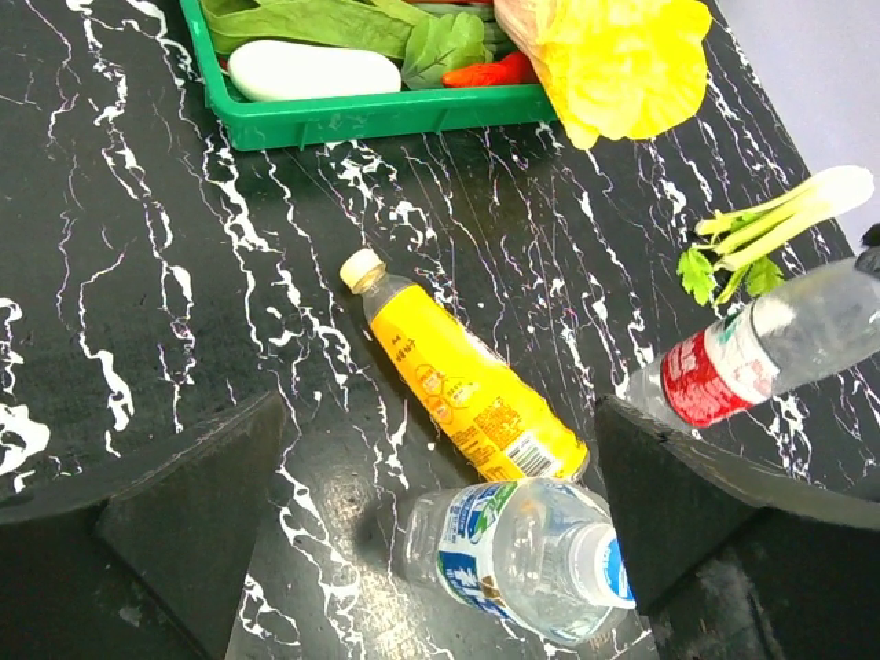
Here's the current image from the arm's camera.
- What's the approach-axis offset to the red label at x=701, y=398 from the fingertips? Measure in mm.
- approx. 128 millimetres
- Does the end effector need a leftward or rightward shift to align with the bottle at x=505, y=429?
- right
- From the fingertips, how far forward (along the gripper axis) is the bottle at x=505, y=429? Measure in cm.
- approx. 10.0 centimetres
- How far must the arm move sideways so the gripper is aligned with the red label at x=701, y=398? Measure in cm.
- 18.4 centimetres right
